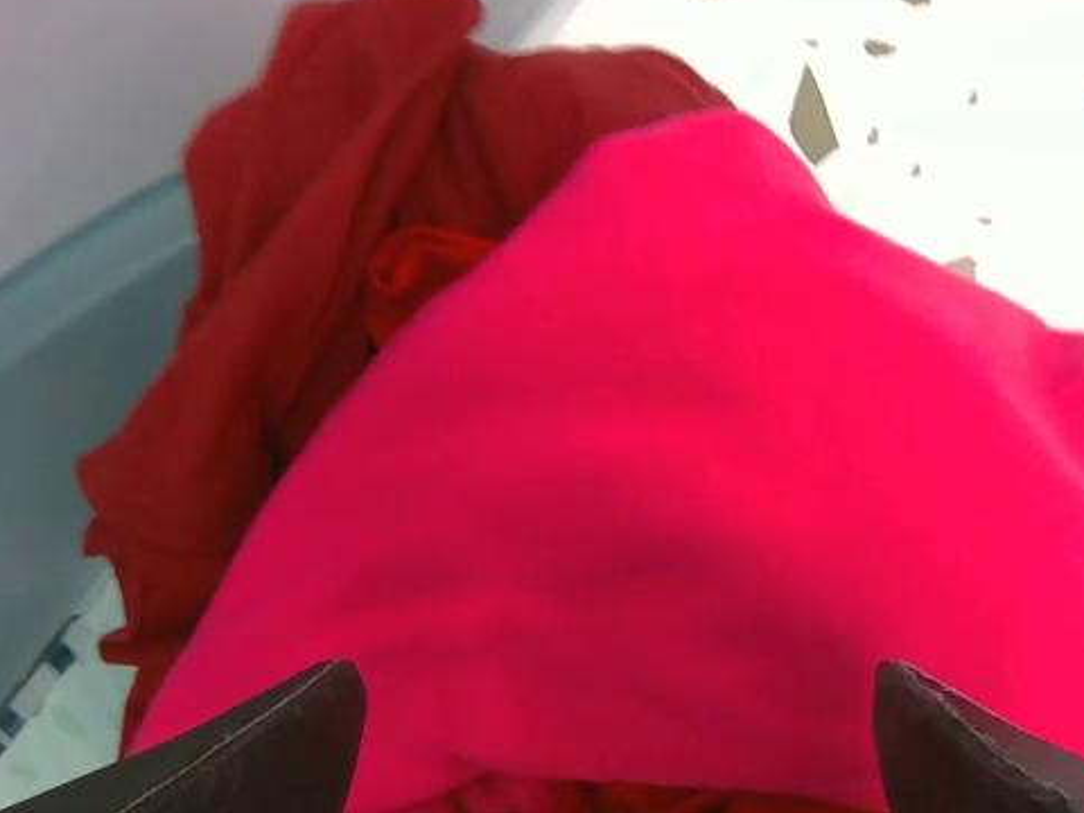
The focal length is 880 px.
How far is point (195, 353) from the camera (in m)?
0.210
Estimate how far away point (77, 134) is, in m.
0.218
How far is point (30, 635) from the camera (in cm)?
30.4
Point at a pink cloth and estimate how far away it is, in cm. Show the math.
Position in the image: (710, 457)
Endpoints: (591, 153), (840, 803)
Apparent span = √((840 − 591)² + (803 − 153)²) = 696 px
Physical span ≈ 14.1 cm
Depth = focal length × physical span ÷ apparent span = 880 × 14.1 ÷ 696 = 17.8 cm
